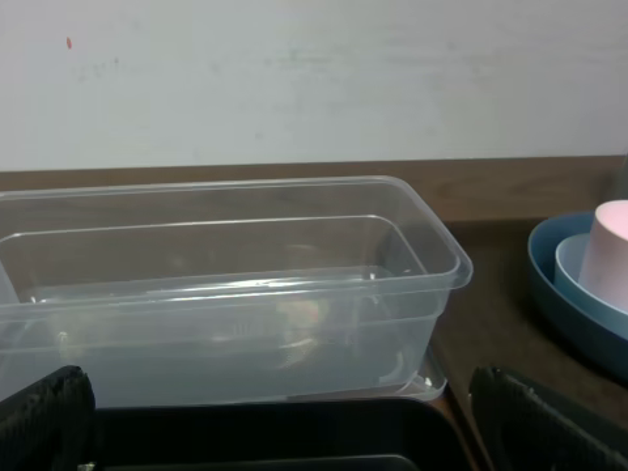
- measured depth of the surface at (225,278): 14.2 inches
- deeper of the surface at (577,281) and the surface at (100,58): The surface at (100,58)
- distance between the surface at (577,281) and the surface at (105,247): 14.4 inches
